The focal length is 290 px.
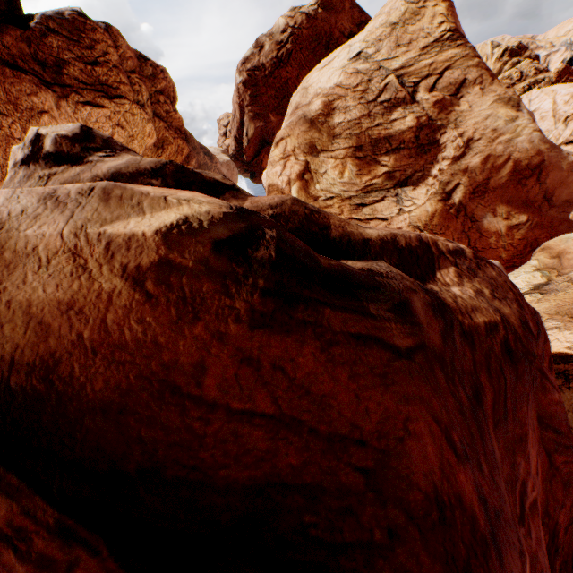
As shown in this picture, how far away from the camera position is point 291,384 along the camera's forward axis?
2660 millimetres

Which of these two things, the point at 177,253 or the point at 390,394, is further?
the point at 390,394

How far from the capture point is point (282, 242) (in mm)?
3023

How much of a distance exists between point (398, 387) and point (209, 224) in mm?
2626

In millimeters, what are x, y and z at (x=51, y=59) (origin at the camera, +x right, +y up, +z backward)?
(-16945, 16364, -20656)

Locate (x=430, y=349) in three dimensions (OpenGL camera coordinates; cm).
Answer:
(226, -99, -450)

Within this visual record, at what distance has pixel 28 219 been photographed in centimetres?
286

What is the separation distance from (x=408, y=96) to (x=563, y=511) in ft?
92.2

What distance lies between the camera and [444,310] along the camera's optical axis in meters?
5.44

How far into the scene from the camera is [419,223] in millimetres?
23562

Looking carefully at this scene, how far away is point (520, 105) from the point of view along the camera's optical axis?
2291 cm

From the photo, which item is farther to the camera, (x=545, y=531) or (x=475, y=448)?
(x=545, y=531)

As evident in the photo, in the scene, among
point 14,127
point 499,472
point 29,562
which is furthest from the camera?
point 14,127

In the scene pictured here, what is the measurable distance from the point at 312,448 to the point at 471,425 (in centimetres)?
304

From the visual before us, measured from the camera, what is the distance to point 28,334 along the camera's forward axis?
8.14 ft

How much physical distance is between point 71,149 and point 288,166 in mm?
23861

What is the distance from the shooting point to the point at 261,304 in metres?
2.65

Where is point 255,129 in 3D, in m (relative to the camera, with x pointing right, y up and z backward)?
(-4.84, 24.61, -44.88)

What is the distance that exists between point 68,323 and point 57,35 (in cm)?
3000

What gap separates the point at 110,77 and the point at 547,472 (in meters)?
33.2

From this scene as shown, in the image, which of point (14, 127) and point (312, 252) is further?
point (14, 127)

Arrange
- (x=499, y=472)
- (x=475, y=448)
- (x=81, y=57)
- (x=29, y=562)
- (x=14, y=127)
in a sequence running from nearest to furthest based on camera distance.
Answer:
(x=29, y=562) → (x=475, y=448) → (x=499, y=472) → (x=14, y=127) → (x=81, y=57)

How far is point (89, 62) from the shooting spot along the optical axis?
21.9 meters
